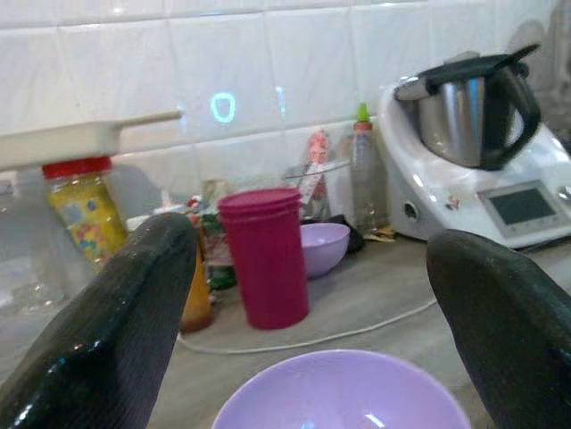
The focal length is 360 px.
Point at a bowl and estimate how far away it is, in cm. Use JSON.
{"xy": [334, 389], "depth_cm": 27.0}
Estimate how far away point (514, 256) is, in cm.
7.6
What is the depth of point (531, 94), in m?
0.53
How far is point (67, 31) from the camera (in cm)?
63.6
